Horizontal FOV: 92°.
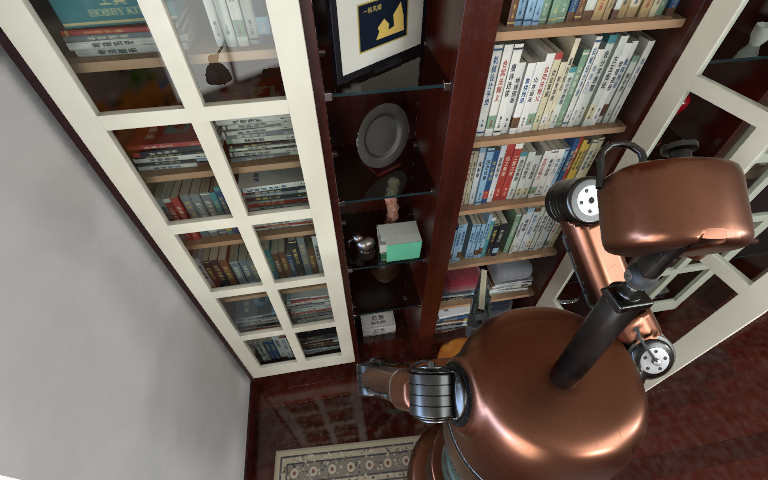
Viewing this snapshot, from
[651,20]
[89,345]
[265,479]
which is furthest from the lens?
[265,479]

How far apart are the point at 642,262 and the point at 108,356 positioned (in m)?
1.113

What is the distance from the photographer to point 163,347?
3.775 feet

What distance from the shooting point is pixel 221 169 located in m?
0.963

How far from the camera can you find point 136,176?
0.938 meters

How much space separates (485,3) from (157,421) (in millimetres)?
1372

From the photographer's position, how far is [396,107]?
116.7 cm

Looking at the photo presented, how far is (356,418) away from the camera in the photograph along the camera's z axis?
1949 mm

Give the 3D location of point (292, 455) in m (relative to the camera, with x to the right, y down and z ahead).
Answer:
(-0.453, 1.066, 1.833)

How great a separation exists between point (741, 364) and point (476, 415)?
7.732 feet

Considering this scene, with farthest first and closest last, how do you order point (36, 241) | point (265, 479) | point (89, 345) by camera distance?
point (265, 479) > point (89, 345) > point (36, 241)

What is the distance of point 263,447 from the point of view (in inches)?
73.32

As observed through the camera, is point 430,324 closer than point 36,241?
No

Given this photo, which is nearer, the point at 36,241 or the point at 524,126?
the point at 36,241

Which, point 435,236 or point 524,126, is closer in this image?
point 524,126

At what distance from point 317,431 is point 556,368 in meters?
1.557

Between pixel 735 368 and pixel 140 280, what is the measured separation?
2.967 m

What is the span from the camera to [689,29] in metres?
0.914

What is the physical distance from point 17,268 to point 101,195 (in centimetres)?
31.9

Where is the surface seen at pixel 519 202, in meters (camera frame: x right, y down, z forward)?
(0.488, -0.135, 1.334)

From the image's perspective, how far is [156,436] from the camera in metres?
1.050

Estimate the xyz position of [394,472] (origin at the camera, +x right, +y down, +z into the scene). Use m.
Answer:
(0.051, 1.119, 1.783)

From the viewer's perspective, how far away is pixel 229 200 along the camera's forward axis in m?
1.042
